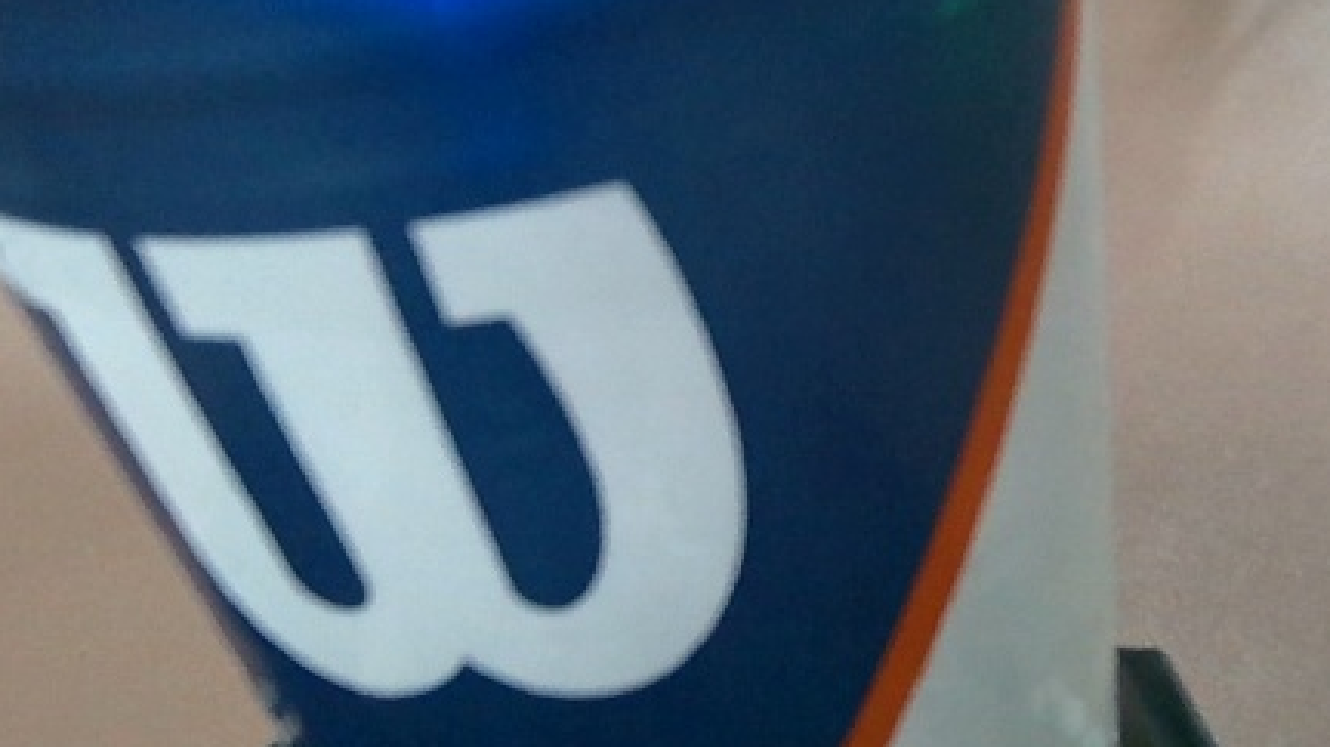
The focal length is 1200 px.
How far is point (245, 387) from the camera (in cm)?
7.3
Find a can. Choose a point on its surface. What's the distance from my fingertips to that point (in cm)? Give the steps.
Where the fingertips would meet: at (768, 725), depth ≈ 16.4 cm
Can: at (501, 87), depth ≈ 6.6 cm
Forward = object depth − fingertip depth = 6.6 − 16.4 = -9.8 cm
Right of the fingertips ≈ -0.8 cm
Down from the fingertips ≈ -7.2 cm
Straight-line distance = √(forward² + right² + down²) = √((-9.8)² + (-0.8)² + (-7.2)²) = 12.2 cm
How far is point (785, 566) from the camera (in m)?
0.08
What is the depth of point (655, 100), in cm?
6.8
